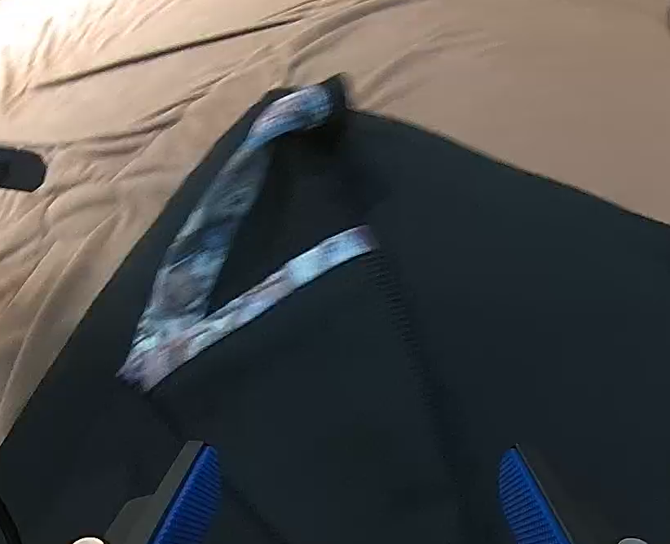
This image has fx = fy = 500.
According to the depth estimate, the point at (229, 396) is 27 cm from the camera.
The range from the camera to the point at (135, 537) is 8 cm.
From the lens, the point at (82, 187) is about 39 cm away.
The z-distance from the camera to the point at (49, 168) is 41 cm.
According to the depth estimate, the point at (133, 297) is 31 cm from the camera.
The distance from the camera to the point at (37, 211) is 38 cm.
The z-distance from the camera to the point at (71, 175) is 40 cm.
